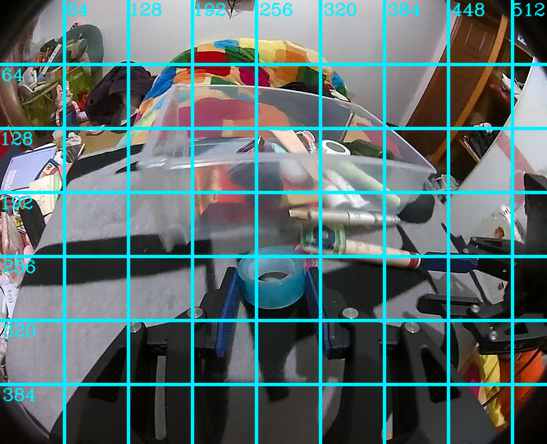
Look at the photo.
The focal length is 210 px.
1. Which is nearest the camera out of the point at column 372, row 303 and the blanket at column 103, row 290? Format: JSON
{"result": "blanket at column 103, row 290"}
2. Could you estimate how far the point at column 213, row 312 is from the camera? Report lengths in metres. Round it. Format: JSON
{"result_m": 0.08}
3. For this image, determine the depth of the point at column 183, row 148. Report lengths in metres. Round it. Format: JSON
{"result_m": 0.22}
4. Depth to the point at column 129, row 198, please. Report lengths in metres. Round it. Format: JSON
{"result_m": 0.15}
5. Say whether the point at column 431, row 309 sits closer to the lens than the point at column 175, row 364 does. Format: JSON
{"result": false}
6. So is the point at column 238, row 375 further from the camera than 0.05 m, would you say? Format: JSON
{"result": true}
